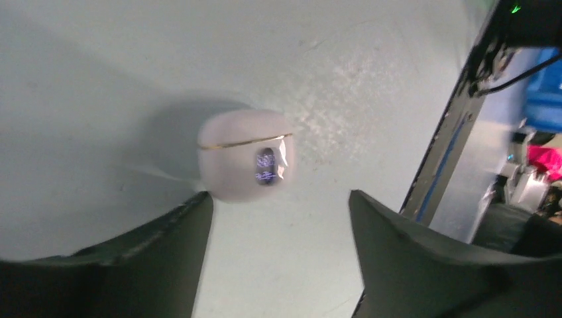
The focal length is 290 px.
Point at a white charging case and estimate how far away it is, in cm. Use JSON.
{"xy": [246, 149], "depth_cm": 12.7}
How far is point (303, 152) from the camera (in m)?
0.20
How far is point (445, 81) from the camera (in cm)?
32.8
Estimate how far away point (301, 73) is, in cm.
17.5
